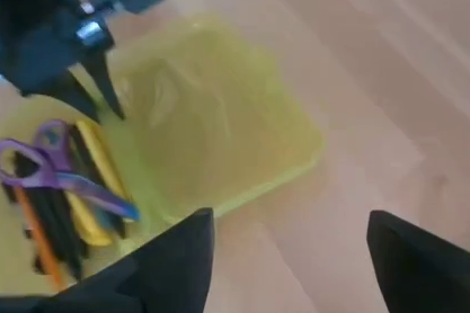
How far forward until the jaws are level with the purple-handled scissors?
21.5 centimeters
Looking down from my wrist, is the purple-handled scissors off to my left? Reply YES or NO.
YES
